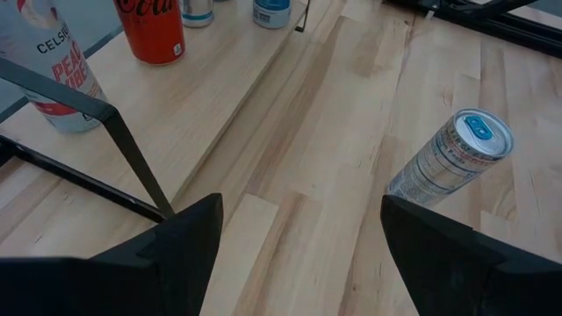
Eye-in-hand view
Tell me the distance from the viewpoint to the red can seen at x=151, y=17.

Roughly 29.8 cm from the viewpoint.

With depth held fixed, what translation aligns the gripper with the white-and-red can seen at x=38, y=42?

Move 19.3 cm to the left and 6.7 cm up to align with the white-and-red can seen at x=38, y=42.

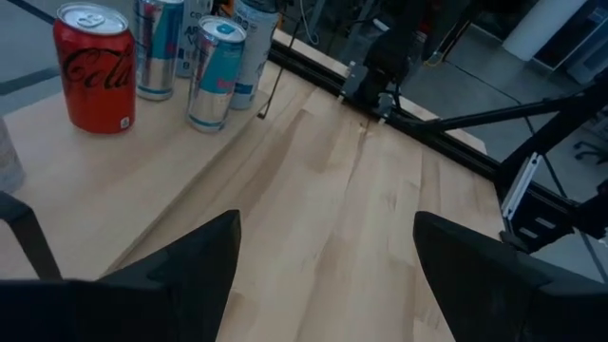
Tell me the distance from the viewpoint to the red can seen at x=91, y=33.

Roughly 27.1 cm from the viewpoint.

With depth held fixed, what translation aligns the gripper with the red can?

Move 20.2 cm to the left and 8.1 cm up to align with the red can.

